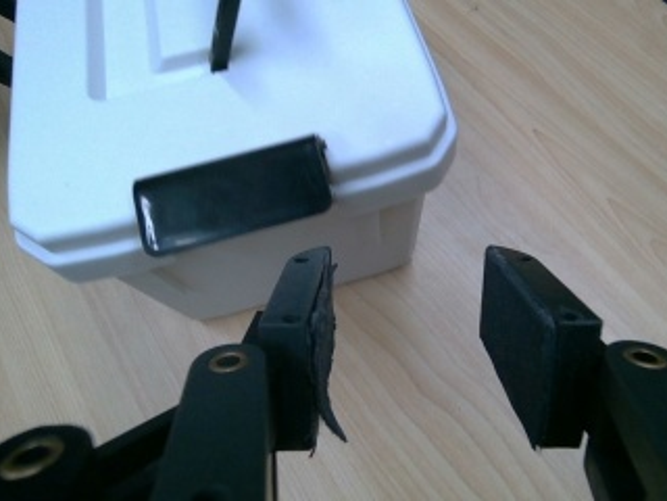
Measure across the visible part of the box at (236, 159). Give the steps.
Real size: about 17.5 cm
Opposite edges: (9, 159), (451, 159)
Size in pixels = 451 - 9 = 442 px
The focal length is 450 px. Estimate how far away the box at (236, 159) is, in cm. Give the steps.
Distance = focal length * real size / size in pixels = 450 * 17.5 / 442 = 17.8 cm
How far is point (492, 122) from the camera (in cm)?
34.9
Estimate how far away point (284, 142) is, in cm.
16.2
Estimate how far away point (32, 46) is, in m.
0.201
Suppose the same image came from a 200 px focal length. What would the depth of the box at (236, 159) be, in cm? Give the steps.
Distance = focal length * real size / size in pixels = 200 * 17.5 / 442 = 7.9 cm
